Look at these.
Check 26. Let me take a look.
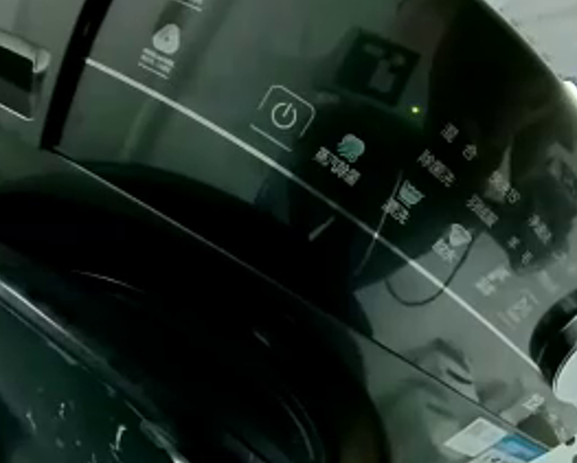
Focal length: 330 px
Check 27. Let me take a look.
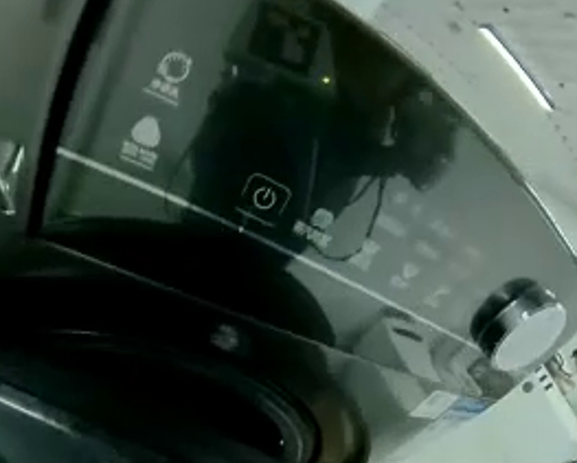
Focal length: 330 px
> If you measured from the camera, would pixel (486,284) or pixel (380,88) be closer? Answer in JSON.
{"value": "pixel (380,88)"}
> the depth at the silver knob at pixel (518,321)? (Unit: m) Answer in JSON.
{"value_m": 0.181}
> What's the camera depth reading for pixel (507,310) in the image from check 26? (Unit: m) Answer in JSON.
{"value_m": 0.141}
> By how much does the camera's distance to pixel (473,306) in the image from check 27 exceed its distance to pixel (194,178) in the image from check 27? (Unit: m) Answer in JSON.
{"value_m": 0.051}
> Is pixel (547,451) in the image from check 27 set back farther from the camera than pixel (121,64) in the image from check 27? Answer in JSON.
{"value": true}
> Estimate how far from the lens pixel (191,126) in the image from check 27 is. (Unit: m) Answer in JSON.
{"value_m": 0.127}
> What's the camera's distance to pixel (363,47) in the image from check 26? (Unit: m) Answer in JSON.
{"value_m": 0.115}
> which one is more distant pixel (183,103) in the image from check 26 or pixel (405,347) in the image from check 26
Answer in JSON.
{"value": "pixel (405,347) in the image from check 26"}
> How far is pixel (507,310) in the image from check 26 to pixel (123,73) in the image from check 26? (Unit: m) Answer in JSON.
{"value_m": 0.195}
